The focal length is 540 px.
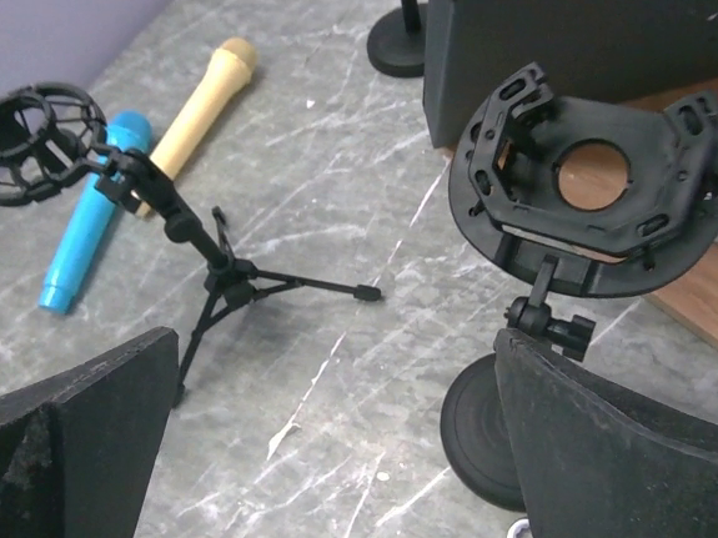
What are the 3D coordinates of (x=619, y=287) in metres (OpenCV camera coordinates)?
(0.100, 0.007, 0.207)

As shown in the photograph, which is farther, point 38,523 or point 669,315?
point 669,315

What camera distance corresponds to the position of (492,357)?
15.70 inches

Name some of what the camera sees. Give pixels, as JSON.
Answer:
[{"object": "empty shock mount", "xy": [596, 179]}]

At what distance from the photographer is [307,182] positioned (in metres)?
0.54

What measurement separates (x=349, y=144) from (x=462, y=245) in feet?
0.56

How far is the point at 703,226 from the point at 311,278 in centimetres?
30.2

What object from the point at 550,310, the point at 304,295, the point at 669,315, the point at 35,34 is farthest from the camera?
the point at 35,34

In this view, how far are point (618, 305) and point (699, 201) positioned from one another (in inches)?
9.12

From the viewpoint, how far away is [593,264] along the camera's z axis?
8.34 inches

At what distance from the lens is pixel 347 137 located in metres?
0.56

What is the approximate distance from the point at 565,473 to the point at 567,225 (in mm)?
126

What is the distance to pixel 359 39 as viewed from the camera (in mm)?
635

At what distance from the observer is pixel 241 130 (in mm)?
603

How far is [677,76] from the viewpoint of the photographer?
0.45m

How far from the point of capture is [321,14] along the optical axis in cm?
67.6

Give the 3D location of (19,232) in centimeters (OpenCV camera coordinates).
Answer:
(-38.3, -4.1, 60.2)

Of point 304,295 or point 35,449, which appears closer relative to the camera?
point 35,449
